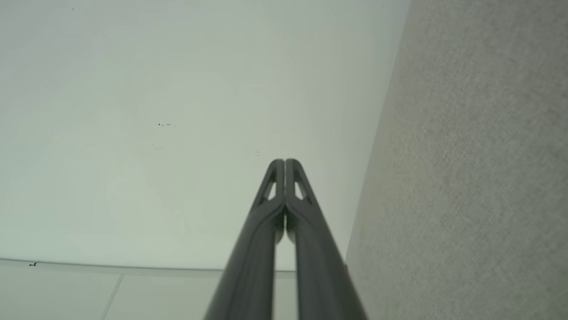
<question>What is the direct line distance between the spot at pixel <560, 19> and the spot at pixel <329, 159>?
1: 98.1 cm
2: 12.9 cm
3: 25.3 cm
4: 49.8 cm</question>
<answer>4: 49.8 cm</answer>
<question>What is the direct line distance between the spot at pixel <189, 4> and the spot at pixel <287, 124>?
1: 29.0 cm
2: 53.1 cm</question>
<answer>1: 29.0 cm</answer>
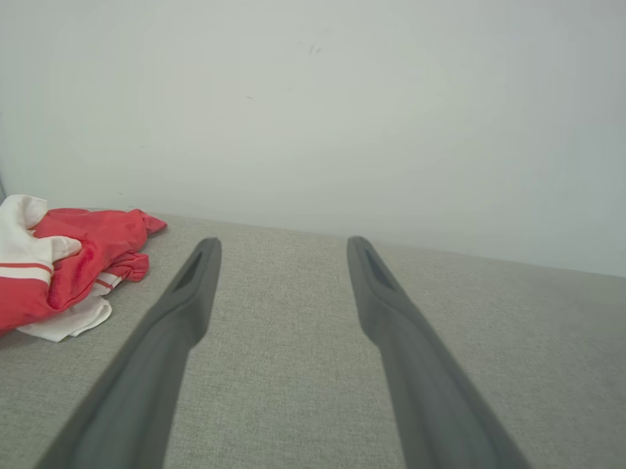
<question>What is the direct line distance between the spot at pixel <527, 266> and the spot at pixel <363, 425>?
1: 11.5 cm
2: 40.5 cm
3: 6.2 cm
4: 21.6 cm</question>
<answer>2: 40.5 cm</answer>
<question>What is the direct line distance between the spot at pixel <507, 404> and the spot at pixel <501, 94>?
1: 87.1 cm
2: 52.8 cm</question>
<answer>2: 52.8 cm</answer>
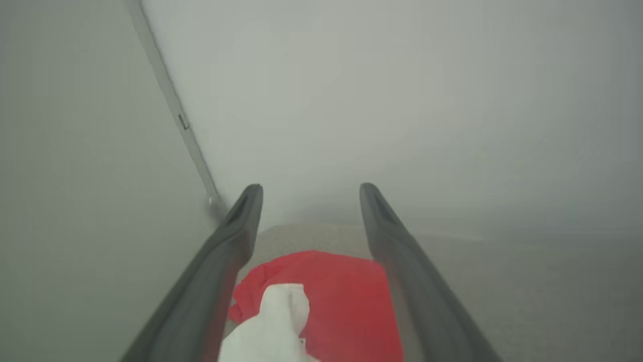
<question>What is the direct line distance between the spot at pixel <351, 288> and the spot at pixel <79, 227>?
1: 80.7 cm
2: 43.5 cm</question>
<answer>2: 43.5 cm</answer>
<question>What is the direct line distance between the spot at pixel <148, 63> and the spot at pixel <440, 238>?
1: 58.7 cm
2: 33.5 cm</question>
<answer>1: 58.7 cm</answer>
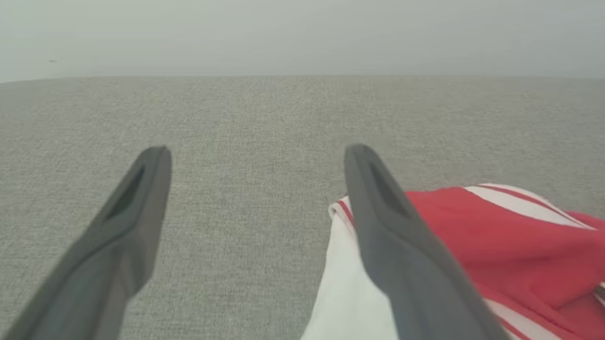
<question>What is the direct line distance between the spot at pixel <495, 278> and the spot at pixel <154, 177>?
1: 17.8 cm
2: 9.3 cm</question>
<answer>1: 17.8 cm</answer>
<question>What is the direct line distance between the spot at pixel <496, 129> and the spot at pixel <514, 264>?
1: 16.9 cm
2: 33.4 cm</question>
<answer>1: 16.9 cm</answer>
